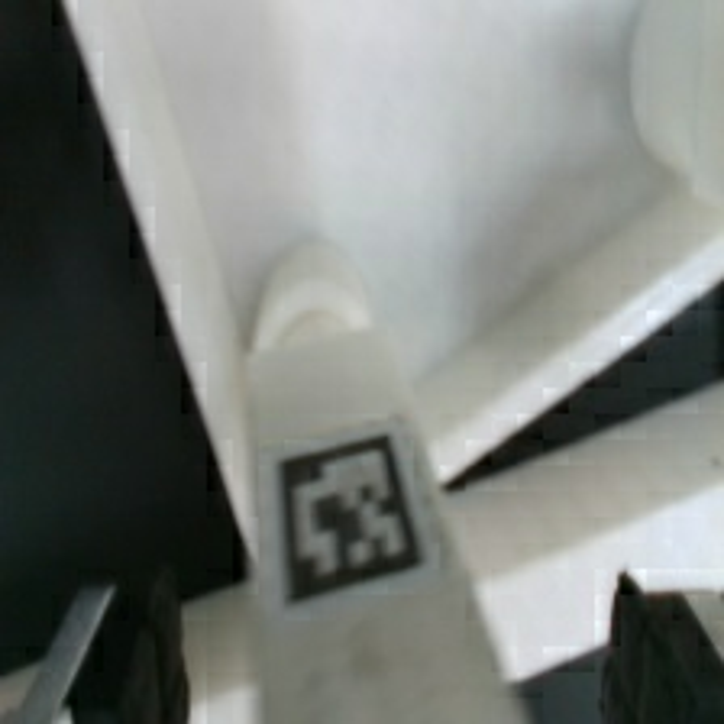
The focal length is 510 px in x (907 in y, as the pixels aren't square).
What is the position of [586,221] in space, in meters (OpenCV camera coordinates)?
(0.064, -0.022, 0.150)

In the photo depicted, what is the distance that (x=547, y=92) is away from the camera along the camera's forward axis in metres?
0.142

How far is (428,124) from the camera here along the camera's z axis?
0.139 meters

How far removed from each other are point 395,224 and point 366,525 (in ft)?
0.239

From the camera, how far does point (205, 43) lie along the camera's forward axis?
0.422ft

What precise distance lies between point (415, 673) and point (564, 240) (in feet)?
0.353

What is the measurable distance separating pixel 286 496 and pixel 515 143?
0.092 meters

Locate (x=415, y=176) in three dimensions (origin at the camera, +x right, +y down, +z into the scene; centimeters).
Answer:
(1.3, -2.8, 14.1)

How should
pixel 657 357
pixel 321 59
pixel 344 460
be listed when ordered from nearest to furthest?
pixel 344 460, pixel 321 59, pixel 657 357

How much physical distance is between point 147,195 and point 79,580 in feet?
0.263

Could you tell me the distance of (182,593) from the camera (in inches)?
6.20

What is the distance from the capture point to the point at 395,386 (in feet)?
0.337

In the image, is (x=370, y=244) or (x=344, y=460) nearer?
(x=344, y=460)

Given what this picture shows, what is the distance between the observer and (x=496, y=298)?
15.0 cm

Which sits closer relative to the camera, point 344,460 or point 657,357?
point 344,460

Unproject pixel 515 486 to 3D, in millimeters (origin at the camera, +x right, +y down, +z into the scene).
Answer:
(43, 21, 148)

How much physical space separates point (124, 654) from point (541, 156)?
0.124 m

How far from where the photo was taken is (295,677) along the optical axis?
66 millimetres

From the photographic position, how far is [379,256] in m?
0.144

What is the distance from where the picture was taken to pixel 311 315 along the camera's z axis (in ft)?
0.470

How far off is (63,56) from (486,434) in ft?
0.405

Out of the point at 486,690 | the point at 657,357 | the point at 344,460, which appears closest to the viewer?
the point at 486,690
